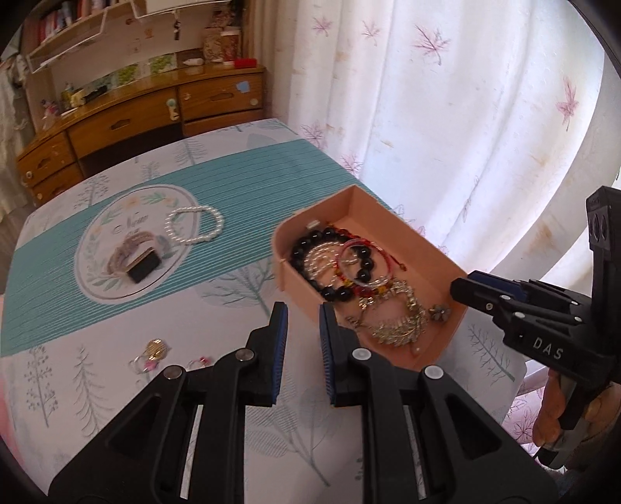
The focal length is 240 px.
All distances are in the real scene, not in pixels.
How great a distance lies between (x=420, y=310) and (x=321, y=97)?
60.1 centimetres

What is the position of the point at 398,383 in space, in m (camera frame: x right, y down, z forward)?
(0.030, 0.045, 0.062)

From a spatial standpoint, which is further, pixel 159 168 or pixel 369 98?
pixel 369 98

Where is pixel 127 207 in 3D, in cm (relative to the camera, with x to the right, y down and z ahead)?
(-26.4, -5.4, 28.3)

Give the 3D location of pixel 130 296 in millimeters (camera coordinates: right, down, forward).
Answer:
(-182, 56, 199)

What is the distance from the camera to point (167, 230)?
260mm

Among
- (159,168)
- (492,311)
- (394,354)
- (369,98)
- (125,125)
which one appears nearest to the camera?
(492,311)

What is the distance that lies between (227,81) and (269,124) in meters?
0.473

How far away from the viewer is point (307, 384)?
0.169 meters

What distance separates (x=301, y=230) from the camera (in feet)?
0.790

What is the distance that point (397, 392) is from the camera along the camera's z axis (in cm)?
5.6

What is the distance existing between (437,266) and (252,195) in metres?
0.244

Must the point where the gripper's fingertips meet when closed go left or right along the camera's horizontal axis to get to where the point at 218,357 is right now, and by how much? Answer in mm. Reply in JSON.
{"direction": "left", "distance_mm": 72}

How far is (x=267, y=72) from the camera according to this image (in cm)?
75.3

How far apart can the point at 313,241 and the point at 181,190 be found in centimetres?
21.5

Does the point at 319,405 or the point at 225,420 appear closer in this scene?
the point at 225,420

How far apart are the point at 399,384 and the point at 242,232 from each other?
0.237 m

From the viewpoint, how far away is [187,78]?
2.107 feet

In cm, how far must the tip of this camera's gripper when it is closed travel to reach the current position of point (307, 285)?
4.6

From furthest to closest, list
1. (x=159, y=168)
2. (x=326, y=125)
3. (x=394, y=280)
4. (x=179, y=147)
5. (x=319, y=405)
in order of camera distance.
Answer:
(x=326, y=125)
(x=179, y=147)
(x=159, y=168)
(x=394, y=280)
(x=319, y=405)

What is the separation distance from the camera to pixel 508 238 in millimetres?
241

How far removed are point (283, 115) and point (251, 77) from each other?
0.805ft

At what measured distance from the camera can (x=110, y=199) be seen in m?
0.292

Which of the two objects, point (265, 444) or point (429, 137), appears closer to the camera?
point (265, 444)

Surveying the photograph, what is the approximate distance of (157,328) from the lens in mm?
183

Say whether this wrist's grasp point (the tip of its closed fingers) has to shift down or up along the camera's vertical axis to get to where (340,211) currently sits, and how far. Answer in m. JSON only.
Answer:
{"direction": "up", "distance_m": 0.072}

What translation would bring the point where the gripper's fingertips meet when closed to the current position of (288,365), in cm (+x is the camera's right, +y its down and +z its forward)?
(-1.3, 6.6, 4.8)
